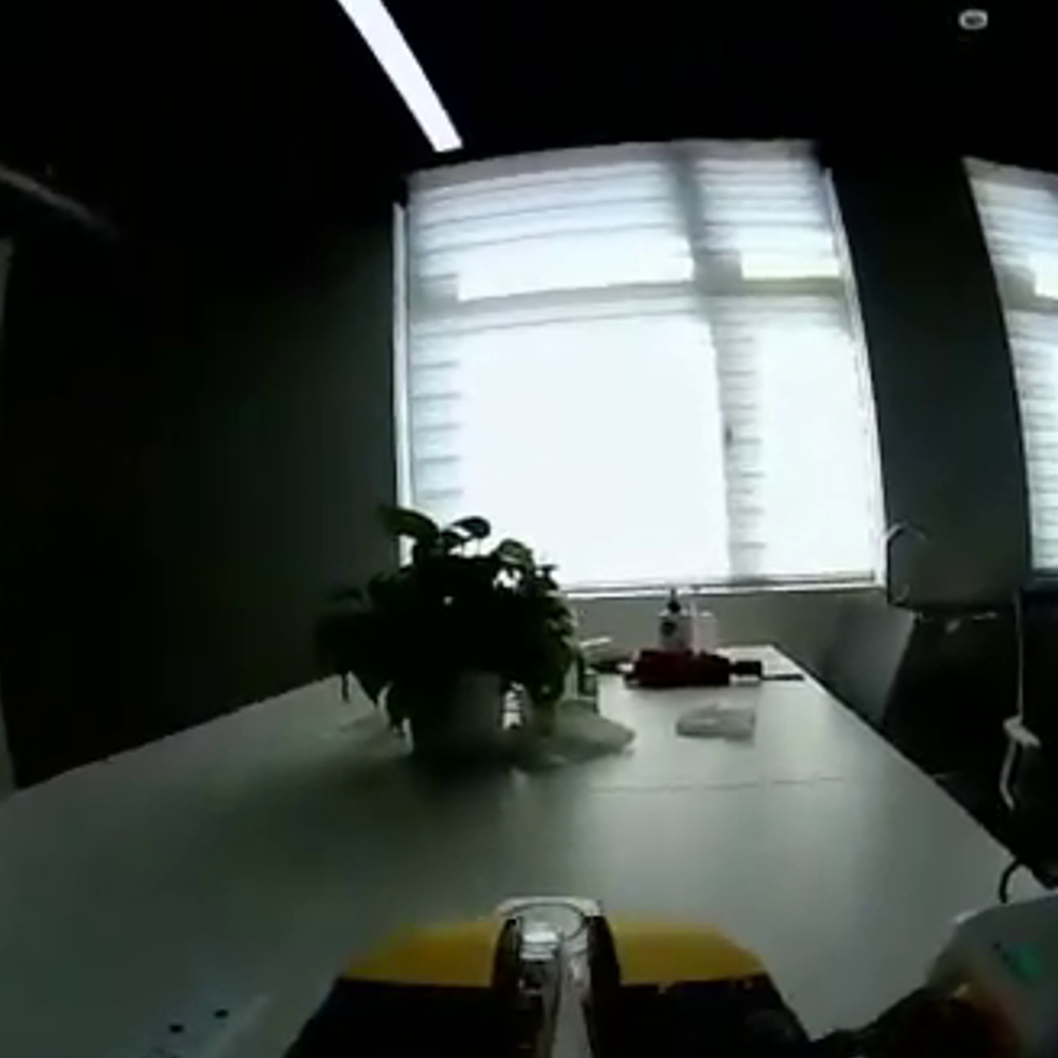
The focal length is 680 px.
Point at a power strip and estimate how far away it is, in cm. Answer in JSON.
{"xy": [175, 1056], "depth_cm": 29.6}
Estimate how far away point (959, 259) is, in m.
2.002
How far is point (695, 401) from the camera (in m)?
2.300
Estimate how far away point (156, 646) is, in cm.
267.0
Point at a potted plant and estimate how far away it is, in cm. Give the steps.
Location: (462, 624)
Opposite edges: (362, 586), (559, 696)
Apparent span = √((559 − 362)² + (696 − 586)²) = 226 px
Physical span ≈ 32.4 cm
Depth = focal length × physical span ÷ apparent span = 680 × 32.4 ÷ 226 = 97.5 cm
